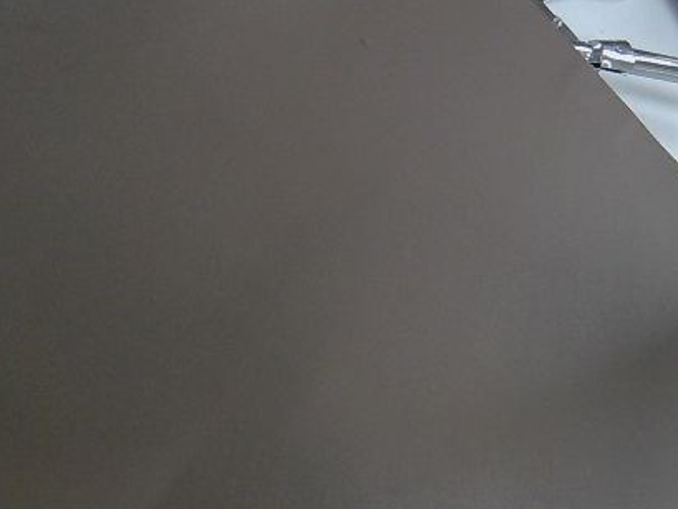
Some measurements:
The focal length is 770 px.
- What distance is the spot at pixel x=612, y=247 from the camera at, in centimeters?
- ~36.4 centimeters
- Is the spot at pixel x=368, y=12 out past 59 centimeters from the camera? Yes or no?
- No
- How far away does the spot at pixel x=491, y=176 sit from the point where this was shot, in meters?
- ~0.344 meters
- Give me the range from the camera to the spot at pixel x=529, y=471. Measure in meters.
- ~0.290 meters
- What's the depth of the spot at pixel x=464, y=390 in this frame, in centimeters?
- ~29.1 centimeters
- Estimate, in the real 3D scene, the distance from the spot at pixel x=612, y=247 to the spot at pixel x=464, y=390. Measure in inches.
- ~4.9 inches
